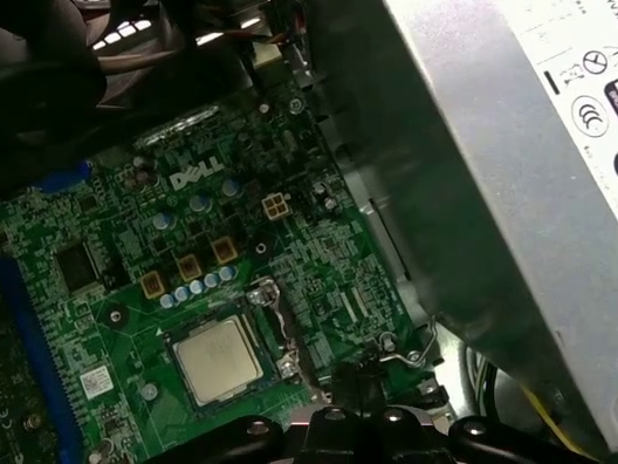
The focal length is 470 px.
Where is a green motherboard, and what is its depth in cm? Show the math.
Location: (203, 277)
Edges: (48, 351), (358, 208)
Size in pixels = √((358 - 48)² + (351 - 208)²) = 341 px
True size ≈ 16.1 cm
Distance = focal length · true size / size in pixels = 470 · 16.1 / 341 = 22.2 cm
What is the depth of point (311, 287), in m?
0.22
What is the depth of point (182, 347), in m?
0.21
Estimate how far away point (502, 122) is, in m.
0.08
